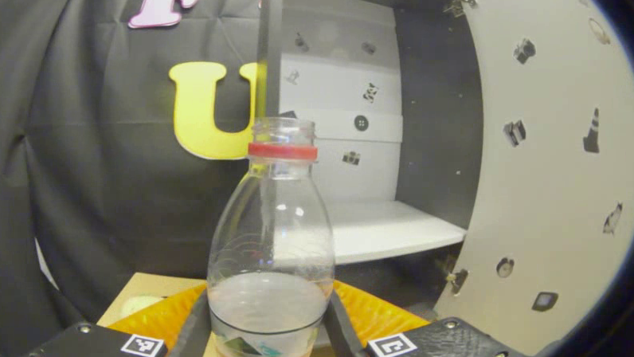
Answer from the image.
Locate the bottle and estimate the distance from the camera (inches). Answer 'can't see it' if you can't see it.
(271, 259), 4.0 inches
